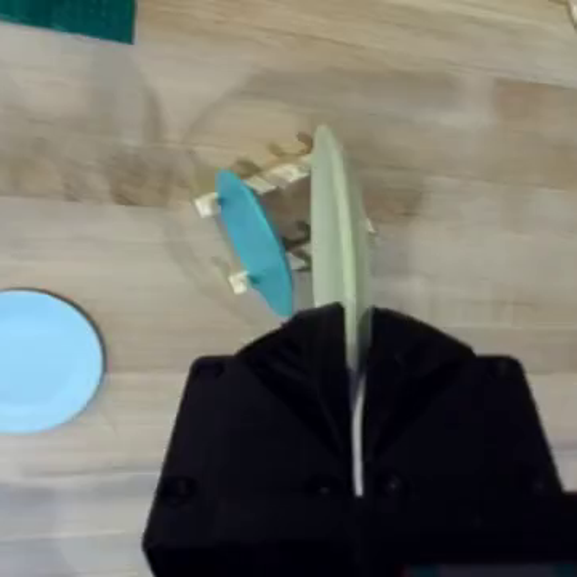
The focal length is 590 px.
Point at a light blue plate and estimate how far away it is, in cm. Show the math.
Location: (20, 351)
Edge pixels: (20, 290), (20, 431)
Span in pixels = 431 − 290 = 141 px
Real span ≈ 11.2 cm
Distance = focal length × real span ÷ span in pixels = 590 × 11.2 ÷ 141 = 46.9 cm
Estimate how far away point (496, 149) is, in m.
0.522
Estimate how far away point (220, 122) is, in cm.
45.8
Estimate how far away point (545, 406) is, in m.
0.590
